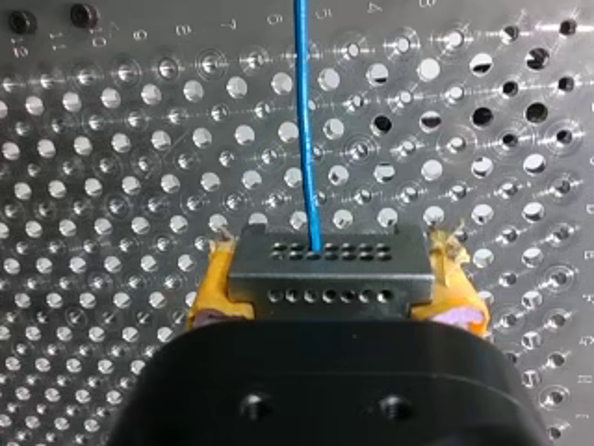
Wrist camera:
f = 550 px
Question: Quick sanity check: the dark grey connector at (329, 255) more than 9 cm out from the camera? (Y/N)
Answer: Y

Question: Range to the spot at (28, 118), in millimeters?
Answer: ~272 mm

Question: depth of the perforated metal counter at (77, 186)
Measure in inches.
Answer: ~10.9 in

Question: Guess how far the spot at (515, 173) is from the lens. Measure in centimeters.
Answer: ~22.3 cm

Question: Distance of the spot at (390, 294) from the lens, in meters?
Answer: ~0.118 m

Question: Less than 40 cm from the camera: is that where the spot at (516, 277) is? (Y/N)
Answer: Y

